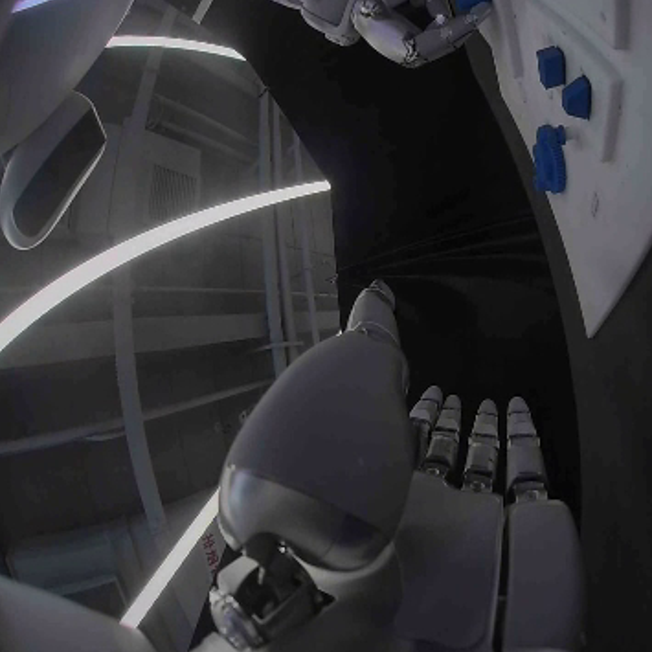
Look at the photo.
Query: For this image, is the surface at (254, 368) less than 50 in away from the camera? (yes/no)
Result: no
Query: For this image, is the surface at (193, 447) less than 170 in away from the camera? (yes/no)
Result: yes
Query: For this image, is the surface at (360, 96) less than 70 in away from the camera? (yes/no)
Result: yes
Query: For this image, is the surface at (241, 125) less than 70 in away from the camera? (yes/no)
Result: no
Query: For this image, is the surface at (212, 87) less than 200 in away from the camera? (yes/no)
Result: yes
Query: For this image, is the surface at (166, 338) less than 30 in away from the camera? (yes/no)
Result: no
